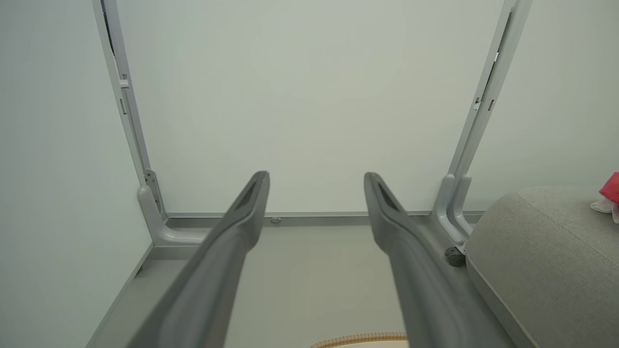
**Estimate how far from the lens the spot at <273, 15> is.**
0.524 metres.

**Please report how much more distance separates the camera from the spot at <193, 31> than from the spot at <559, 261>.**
By about 0.117 metres.

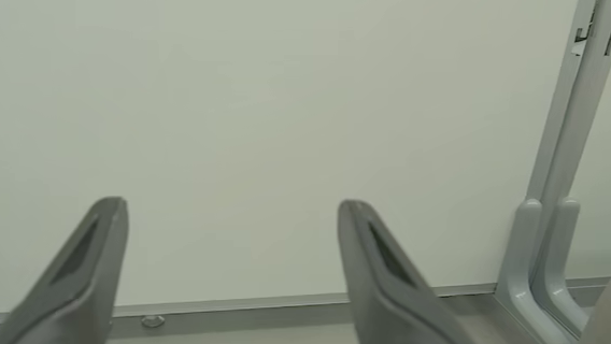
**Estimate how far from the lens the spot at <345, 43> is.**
0.677 metres.

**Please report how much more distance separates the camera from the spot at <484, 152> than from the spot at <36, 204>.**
By about 0.157 metres.

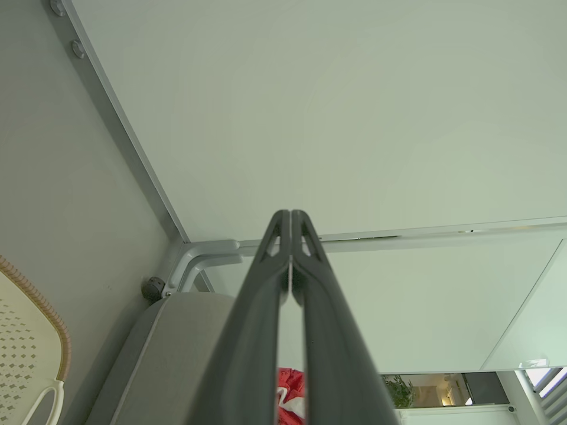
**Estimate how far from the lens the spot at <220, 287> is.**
1.027 metres.

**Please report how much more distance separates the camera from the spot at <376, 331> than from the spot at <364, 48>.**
By about 0.642 metres.

